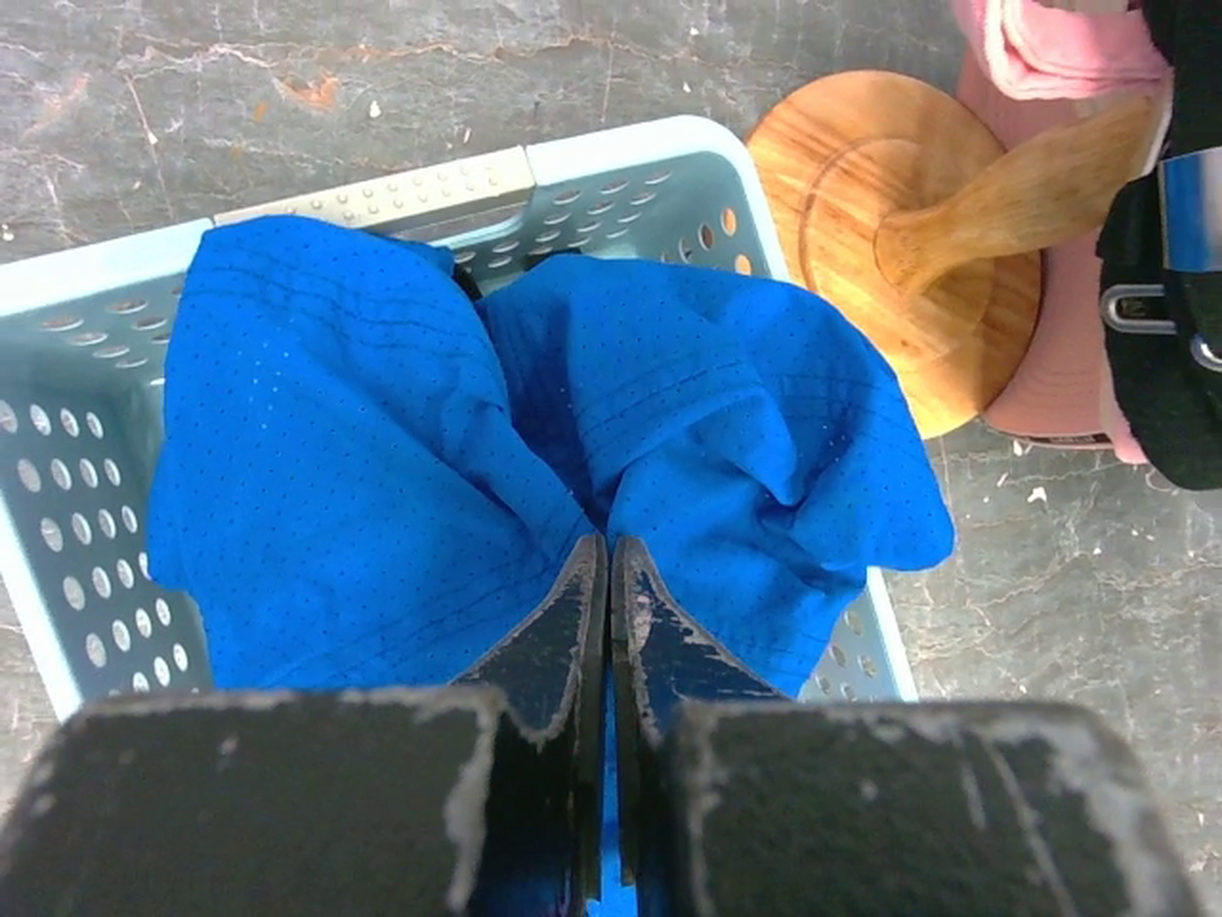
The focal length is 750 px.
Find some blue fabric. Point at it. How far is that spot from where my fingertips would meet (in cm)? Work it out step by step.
Where the fingertips would meet: at (610, 553), depth ≈ 14.9 cm
Blue fabric: at (388, 467), depth ≈ 15.5 cm
Ahead = object depth − fingertip depth = 15.5 − 14.9 = 0.6 cm
Right of the fingertips ≈ -4.6 cm
Down from the fingertips ≈ -1.7 cm
Distance = √(ahead² + right² + down²) = √(0.6² + (-4.6)² + (-1.7)²) = 4.9 cm
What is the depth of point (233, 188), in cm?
25.2
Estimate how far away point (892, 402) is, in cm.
16.0
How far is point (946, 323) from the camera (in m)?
0.305
